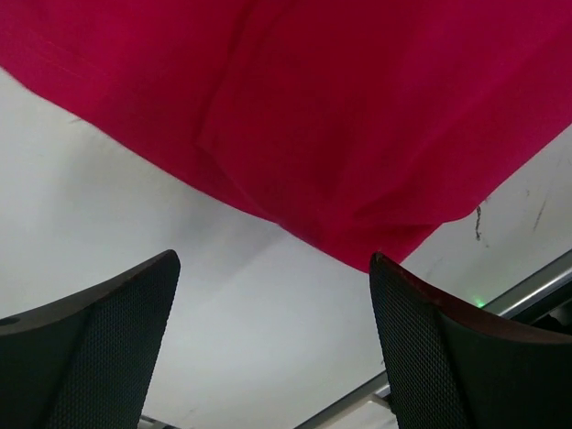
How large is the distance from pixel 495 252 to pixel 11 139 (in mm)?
252

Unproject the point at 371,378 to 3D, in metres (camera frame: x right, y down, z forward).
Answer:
(0.063, 0.120, 0.262)

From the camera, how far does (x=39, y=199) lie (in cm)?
16.7

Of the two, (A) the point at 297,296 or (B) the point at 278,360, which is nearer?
(A) the point at 297,296

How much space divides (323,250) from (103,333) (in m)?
0.117

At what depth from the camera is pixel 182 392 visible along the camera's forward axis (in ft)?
0.823

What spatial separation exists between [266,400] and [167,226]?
162mm

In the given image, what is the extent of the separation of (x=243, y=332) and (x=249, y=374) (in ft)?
0.141

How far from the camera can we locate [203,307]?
210mm

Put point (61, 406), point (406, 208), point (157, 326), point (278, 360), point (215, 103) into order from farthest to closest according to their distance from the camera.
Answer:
point (278, 360)
point (406, 208)
point (215, 103)
point (157, 326)
point (61, 406)

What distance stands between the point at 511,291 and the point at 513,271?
1.6cm

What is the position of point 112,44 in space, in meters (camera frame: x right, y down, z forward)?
(-0.066, -0.064, 0.136)

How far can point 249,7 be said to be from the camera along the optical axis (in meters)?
0.131

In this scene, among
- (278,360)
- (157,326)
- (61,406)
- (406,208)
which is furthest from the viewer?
(278,360)

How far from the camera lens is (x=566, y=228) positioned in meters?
0.205

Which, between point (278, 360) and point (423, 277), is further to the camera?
point (278, 360)

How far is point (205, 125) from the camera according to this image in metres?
0.154

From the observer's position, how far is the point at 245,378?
249 mm

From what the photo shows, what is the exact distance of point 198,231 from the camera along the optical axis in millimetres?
183

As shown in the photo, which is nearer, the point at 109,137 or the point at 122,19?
the point at 122,19

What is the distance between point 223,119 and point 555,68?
142mm

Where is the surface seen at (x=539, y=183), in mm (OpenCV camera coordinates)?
(133, -16, 187)

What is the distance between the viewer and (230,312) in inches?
8.45
